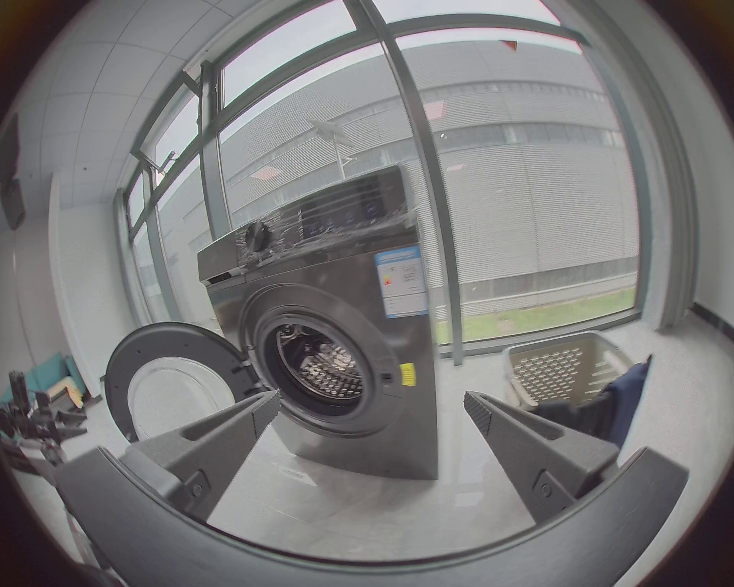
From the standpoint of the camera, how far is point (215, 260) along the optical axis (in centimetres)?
42.0

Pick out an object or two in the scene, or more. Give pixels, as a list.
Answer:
- basket (563, 362)
- machine (328, 343)

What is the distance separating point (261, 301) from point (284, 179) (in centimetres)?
105.5

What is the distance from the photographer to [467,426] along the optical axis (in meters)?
0.636

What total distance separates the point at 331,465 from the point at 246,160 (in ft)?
6.081

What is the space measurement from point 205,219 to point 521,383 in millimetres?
2171

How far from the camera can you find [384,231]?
0.286 m

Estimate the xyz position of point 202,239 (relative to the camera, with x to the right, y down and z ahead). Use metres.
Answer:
(-1.403, -0.457, 1.364)

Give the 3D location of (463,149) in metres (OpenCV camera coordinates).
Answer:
(0.490, -0.732, 0.812)

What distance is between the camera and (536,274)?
2.940 ft

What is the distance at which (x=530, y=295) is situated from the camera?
3.075ft

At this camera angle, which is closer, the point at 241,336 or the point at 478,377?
the point at 241,336

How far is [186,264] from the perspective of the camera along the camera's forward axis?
1545 mm

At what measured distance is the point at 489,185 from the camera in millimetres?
838

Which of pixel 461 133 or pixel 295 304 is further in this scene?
pixel 461 133

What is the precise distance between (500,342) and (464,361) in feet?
0.818

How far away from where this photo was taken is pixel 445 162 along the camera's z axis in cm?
86.0

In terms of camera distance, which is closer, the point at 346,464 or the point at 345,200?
the point at 345,200
